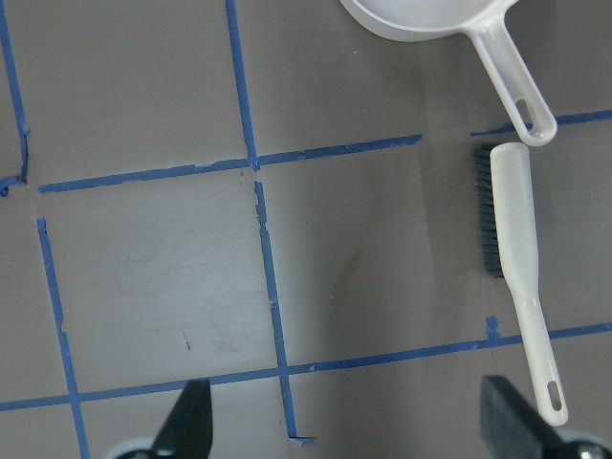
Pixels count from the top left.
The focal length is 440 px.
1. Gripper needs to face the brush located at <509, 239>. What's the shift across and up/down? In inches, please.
About 7.2 inches right and 0.7 inches up.
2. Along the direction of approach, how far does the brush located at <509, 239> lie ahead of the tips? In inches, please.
It's 11.1 inches.
